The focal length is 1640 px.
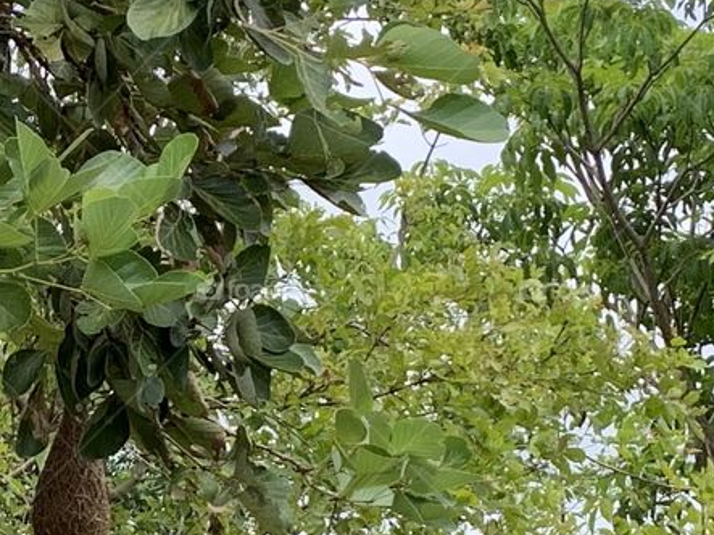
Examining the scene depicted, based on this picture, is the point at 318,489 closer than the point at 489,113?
No

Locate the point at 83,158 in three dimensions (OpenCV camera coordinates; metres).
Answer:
(-0.36, -0.14, 2.14)

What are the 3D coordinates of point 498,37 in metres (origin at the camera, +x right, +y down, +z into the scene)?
(0.64, -1.05, 7.72)

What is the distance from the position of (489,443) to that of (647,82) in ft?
13.5

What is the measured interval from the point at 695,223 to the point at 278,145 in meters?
6.50

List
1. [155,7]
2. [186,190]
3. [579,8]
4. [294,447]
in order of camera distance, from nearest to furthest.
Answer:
1. [155,7]
2. [186,190]
3. [294,447]
4. [579,8]

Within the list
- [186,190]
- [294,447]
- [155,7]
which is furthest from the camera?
[294,447]

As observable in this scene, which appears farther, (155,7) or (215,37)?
(215,37)

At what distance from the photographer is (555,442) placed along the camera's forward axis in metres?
3.83

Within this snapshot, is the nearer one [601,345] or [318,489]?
[318,489]

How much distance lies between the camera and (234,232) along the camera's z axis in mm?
2037

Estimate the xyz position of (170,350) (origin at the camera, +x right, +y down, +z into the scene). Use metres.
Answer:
(-0.19, 0.09, 1.70)

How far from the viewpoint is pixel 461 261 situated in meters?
3.99

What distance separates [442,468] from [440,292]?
6.64 feet

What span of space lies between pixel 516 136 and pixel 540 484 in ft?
13.8

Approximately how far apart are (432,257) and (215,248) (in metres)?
3.11

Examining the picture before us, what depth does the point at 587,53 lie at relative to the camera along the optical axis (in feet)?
24.8

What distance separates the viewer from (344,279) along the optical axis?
3.94 metres

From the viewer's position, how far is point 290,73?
1.66m

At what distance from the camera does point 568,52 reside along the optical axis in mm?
7604

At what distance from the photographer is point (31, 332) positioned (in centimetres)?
194

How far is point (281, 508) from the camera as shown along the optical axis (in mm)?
1910

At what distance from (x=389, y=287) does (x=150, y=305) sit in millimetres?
2425
